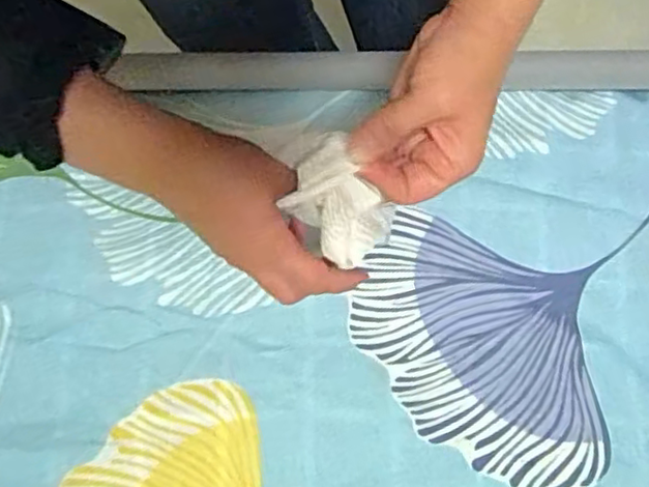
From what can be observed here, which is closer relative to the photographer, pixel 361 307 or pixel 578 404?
pixel 578 404

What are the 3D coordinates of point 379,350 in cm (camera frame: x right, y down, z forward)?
(4.9, 9.0, 57.6)

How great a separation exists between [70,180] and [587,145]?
456 millimetres

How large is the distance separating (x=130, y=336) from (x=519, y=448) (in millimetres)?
336

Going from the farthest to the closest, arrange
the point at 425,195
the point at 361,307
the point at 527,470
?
the point at 361,307 > the point at 527,470 > the point at 425,195

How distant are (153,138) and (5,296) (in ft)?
1.081

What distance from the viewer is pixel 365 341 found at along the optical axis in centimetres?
57.9

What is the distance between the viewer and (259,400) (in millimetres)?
582

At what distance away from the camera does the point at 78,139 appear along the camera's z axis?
0.358m

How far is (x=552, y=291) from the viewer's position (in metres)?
0.545

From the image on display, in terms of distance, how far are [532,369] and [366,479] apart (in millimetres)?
159

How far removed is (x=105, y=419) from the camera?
1.990 feet

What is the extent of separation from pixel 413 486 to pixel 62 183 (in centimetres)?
39.7

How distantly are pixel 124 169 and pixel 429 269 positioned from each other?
0.281m

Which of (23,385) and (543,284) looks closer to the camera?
(543,284)

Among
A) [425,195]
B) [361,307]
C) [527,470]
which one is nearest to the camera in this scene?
[425,195]

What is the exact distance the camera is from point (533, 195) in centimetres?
55.8

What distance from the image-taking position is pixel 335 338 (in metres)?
0.584

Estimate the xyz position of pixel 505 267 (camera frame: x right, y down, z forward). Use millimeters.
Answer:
(154, 21, 553)

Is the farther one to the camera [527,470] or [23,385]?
[23,385]

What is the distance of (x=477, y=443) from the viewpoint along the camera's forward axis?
0.541m

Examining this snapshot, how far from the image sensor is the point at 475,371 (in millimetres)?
552

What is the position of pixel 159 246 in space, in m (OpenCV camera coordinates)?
(-0.135, 0.001, 0.618)
